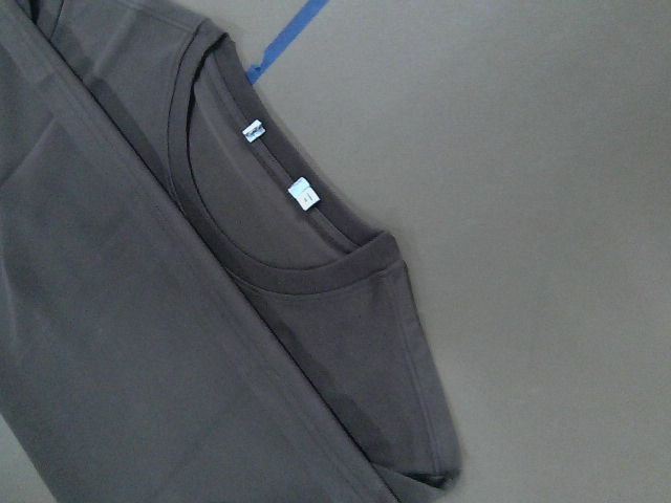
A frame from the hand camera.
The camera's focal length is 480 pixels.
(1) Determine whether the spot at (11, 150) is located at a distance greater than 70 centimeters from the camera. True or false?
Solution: false
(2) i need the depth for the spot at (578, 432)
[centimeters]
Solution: 26.7 centimeters
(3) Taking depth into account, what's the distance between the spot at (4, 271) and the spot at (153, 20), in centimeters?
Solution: 25.3 centimeters
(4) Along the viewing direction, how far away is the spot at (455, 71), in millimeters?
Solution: 269 millimeters
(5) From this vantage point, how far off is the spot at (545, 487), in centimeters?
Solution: 27.6 centimeters
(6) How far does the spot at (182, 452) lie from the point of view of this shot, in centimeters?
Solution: 36.8 centimeters
